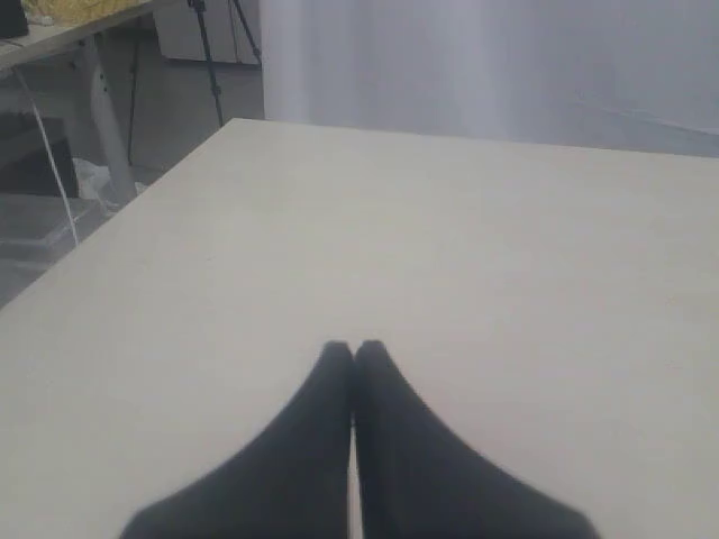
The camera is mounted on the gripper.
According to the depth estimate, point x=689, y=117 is 88.0 cm from the camera.
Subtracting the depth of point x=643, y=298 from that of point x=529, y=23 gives 45.9 cm.
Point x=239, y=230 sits 50.1 cm from the camera.
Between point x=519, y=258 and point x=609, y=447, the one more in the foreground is point x=609, y=447.
